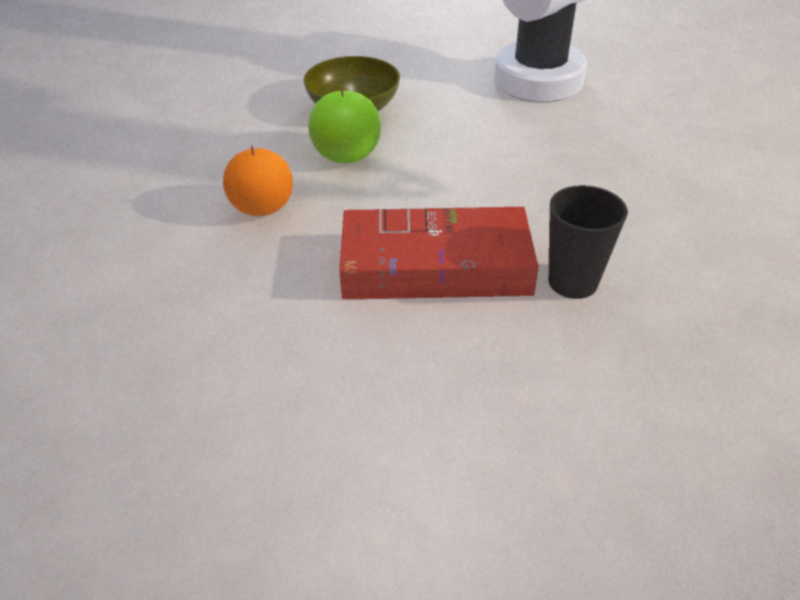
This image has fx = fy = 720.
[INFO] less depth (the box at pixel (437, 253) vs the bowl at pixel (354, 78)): the box
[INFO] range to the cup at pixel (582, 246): 61.6 cm
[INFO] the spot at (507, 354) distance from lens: 62.0 cm
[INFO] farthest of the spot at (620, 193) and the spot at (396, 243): the spot at (620, 193)
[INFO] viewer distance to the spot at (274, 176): 72.5 cm
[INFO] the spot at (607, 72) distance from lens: 99.0 cm
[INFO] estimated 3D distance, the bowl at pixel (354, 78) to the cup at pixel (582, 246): 46.9 cm
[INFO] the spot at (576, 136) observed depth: 87.2 cm
